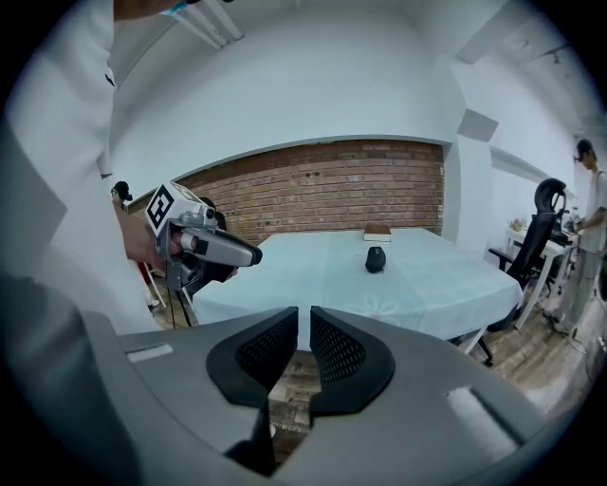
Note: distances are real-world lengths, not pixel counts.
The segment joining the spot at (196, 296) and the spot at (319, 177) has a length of 1.017 metres.
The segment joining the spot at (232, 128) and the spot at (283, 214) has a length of 0.800 metres.
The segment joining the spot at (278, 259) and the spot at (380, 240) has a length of 0.576 metres.
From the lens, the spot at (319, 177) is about 1.020 metres away.
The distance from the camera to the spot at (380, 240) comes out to 0.764 metres.
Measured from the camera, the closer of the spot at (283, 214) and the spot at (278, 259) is the spot at (278, 259).
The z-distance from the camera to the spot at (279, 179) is 1.072 metres.
